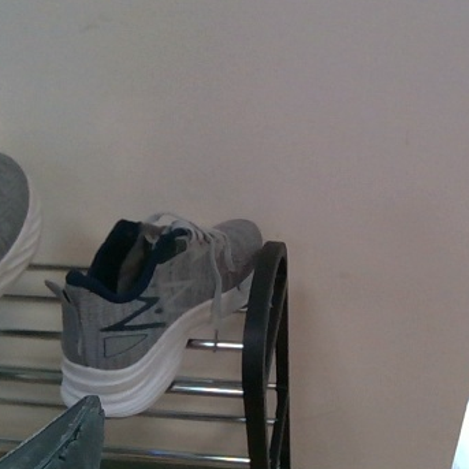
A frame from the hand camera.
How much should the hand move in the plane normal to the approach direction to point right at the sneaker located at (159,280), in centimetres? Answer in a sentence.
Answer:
Move 10.5 centimetres left and 12.9 centimetres down.
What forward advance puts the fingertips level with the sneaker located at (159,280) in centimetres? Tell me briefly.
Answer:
Estimated 28.6 centimetres.
